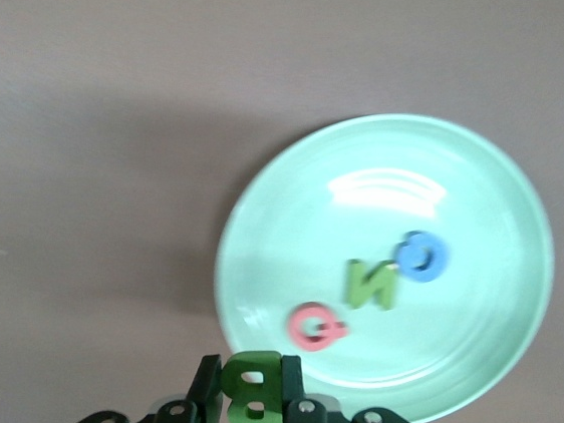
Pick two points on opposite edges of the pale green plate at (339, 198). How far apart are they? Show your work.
Physical size ~ 19.6 cm
Opposite edges: (252, 183), (529, 343)
Size in pixels = sqrt((529 - 252)**2 + (343 - 183)**2) = 320 px
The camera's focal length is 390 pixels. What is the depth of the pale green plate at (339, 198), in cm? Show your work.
Distance from the camera = focal length * physical size / size in pixels = 390 * 19.6 / 320 = 23.9 cm
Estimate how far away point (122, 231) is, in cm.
24.7
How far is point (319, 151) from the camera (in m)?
0.224
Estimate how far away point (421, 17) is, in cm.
22.3
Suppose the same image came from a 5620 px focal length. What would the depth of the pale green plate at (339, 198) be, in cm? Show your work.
Distance from the camera = focal length * physical size / size in pixels = 5620 * 19.6 / 320 = 344.2 cm
